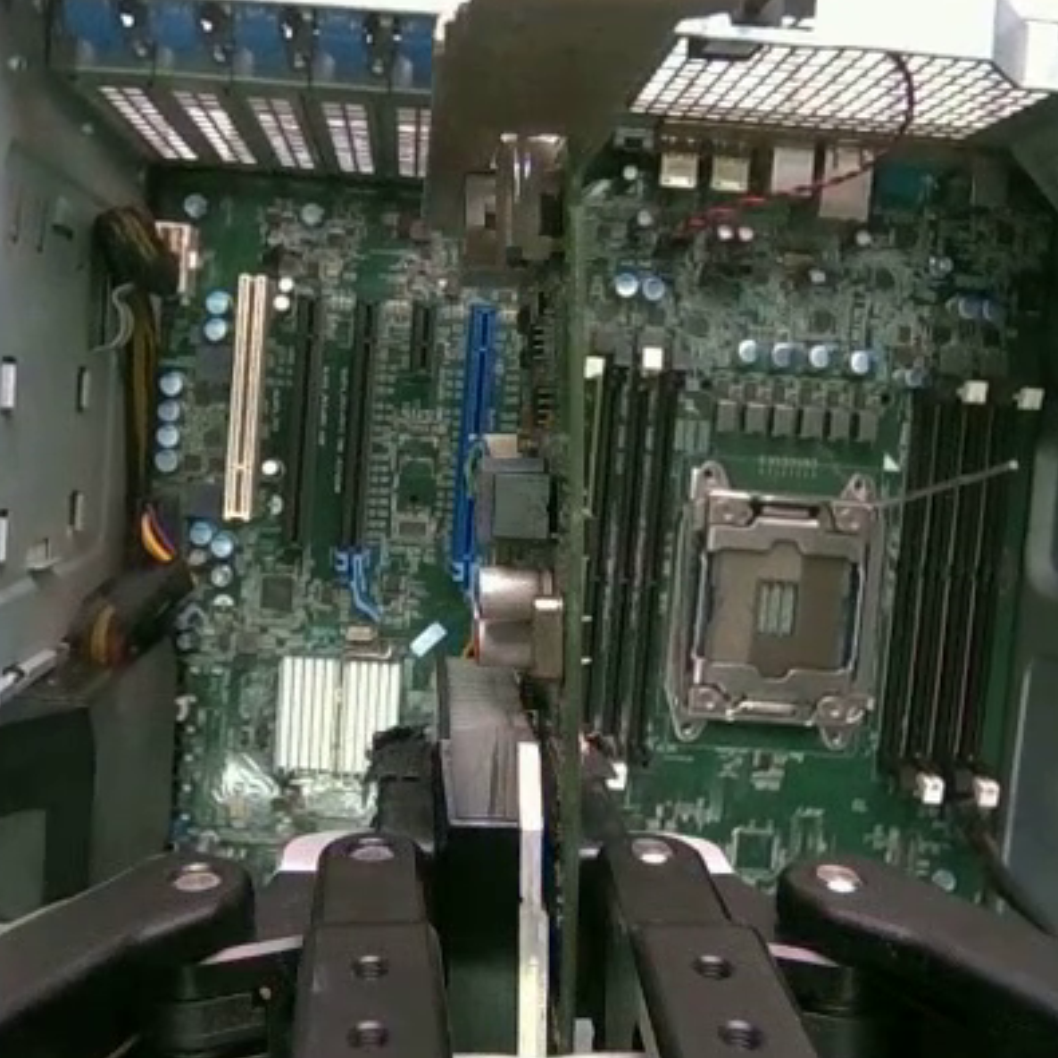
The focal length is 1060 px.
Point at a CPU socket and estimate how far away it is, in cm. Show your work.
Pixel: (780, 574)
Opposite edges: (765, 723), (786, 496)
Size in the image = √((786 - 765)² + (723 - 496)²) = 228 px
Actual size ≈ 8.4 cm
Distance = focal length · actual size / size in the image = 1060 · 8.4 / 228 = 39.1 cm
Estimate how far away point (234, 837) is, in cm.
38.7
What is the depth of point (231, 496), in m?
0.370
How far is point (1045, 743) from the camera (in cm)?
37.1
